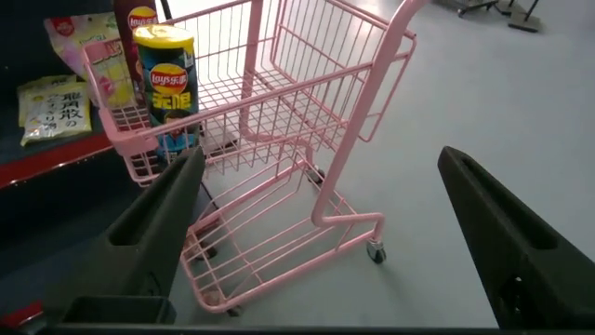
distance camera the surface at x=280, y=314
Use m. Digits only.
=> 0.96
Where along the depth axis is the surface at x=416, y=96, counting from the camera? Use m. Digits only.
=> 1.73
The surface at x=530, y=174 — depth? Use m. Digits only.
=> 1.42
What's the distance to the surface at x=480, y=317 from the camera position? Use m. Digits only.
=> 0.98
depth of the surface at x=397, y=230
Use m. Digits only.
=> 1.17
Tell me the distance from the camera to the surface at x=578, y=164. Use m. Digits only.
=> 1.48
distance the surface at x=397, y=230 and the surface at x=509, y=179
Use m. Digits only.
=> 0.66
